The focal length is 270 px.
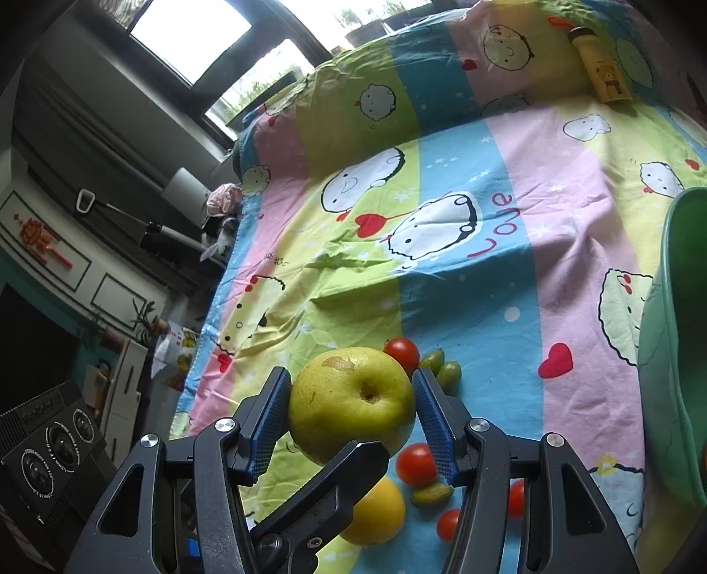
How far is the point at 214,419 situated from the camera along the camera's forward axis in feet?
1.02

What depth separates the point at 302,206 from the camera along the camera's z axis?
1.469 ft

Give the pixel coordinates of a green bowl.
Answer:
(676, 353)

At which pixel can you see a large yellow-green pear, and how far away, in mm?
[349, 406], 94 mm

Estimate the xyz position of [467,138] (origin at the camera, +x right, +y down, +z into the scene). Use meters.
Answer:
(0.168, -0.236, 0.316)

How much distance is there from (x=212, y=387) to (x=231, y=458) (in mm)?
343

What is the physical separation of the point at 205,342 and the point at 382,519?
408mm

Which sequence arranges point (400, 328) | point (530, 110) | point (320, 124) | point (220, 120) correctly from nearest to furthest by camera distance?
point (400, 328)
point (530, 110)
point (320, 124)
point (220, 120)

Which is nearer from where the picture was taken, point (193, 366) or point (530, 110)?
point (530, 110)

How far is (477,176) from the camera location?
0.852 feet

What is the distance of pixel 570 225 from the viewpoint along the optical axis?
5.99 inches

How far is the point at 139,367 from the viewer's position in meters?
1.51

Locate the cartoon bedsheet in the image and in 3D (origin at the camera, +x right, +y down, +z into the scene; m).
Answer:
(508, 274), at (0.120, -0.021, 0.182)

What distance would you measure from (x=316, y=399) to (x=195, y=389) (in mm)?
382

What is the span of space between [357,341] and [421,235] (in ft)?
0.39

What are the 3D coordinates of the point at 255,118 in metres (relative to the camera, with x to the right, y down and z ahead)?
(-0.234, -0.449, 0.526)

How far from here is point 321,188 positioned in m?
0.46

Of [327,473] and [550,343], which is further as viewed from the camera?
[550,343]

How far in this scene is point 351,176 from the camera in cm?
43.3

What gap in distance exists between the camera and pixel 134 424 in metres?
1.33
